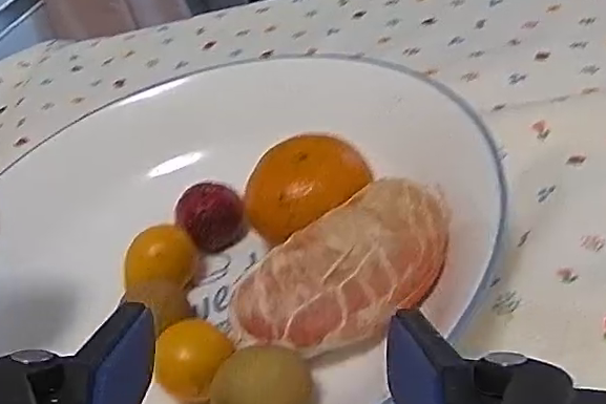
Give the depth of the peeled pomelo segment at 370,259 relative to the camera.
~8.7in.
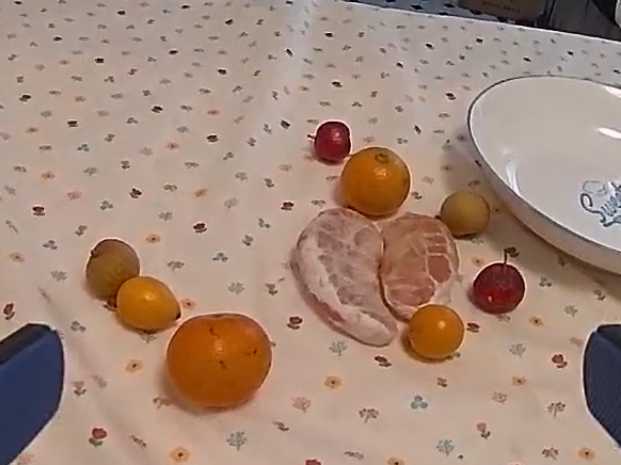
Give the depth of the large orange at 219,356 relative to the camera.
~11.9in.
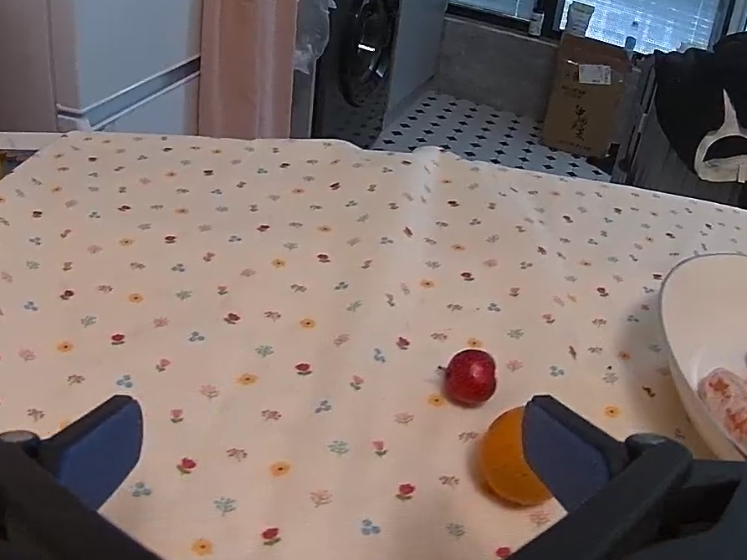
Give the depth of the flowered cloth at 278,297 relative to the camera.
~12.6in.
